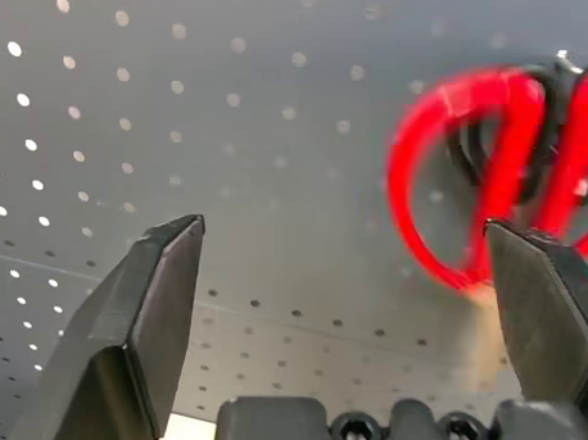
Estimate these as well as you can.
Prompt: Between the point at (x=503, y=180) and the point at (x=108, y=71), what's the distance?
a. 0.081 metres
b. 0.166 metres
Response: b

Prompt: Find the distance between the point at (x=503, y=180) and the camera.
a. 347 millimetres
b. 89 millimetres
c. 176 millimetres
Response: c

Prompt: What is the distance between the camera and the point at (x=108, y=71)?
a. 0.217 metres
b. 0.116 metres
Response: a

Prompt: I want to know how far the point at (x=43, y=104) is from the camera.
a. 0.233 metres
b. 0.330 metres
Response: a

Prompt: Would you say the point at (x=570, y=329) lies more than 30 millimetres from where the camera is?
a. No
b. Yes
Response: b

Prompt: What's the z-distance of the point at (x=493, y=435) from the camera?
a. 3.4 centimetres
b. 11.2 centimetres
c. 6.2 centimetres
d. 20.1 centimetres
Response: c

